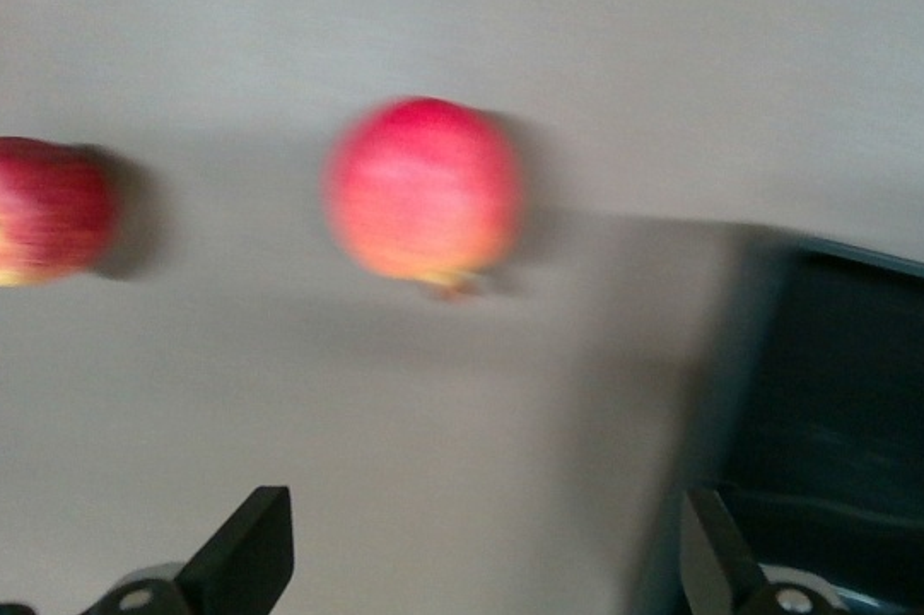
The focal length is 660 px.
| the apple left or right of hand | Left. |
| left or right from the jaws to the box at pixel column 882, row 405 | Right. |
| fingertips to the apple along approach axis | 5.6 in. |
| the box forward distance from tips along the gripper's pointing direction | 5.6 in. |
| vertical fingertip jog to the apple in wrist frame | Up 3.2 in. |
